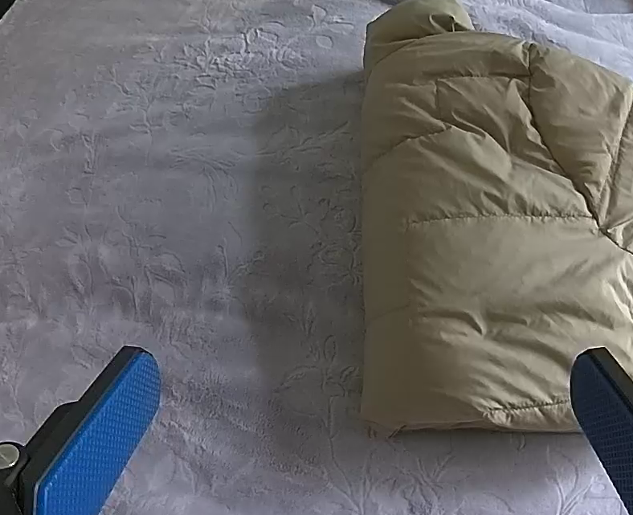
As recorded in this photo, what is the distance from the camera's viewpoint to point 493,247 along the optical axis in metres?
0.306

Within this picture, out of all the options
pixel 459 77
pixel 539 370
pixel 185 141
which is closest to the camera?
pixel 539 370

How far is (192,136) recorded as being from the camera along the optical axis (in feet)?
1.677

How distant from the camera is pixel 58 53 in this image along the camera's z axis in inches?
24.20

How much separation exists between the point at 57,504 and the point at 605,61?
604mm

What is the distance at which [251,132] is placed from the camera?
0.503 meters

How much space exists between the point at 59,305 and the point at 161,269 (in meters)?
0.115

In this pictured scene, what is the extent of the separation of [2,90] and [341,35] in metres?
0.502

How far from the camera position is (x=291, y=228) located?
1.446 ft

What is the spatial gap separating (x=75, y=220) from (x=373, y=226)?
12.68 inches

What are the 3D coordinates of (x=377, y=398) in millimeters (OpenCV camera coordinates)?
(40, 96, 324)

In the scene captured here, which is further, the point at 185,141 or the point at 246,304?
the point at 185,141

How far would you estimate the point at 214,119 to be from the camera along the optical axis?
0.519m

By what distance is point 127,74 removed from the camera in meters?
0.573

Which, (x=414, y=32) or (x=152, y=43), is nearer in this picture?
(x=414, y=32)

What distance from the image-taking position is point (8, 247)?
0.472 meters

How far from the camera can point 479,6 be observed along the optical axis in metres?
0.553

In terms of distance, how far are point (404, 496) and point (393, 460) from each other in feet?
0.094

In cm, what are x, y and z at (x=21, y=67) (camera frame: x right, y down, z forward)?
(-45.7, -27.1, 61.1)

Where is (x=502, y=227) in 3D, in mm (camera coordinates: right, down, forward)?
(122, -18, 308)

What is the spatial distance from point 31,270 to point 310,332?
11.89 inches

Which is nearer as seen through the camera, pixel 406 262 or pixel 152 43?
pixel 406 262

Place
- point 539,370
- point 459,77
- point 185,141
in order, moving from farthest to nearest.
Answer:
point 185,141 > point 459,77 > point 539,370
